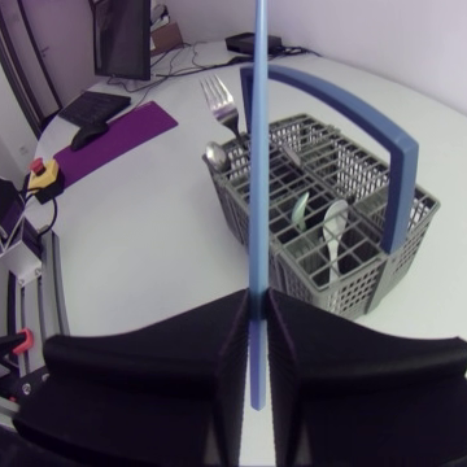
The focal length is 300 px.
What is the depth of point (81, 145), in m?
0.68
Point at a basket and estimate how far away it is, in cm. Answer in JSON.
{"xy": [361, 276], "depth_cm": 22.0}
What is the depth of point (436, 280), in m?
0.31
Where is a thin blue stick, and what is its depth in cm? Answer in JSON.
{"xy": [257, 280], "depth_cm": 10.5}
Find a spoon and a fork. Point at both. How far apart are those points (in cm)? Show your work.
Spoon: at (214, 151), depth ≈ 29.7 cm
Fork: at (217, 95), depth ≈ 28.8 cm
Offset across the image ≈ 5.9 cm
Depth offset = 29.7 - 28.8 = 0.9 cm
Total distance = √(offset across the image² + depth offset²) = √(5.9² + 0.9²) = 6.0 cm
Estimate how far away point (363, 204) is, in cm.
24.4
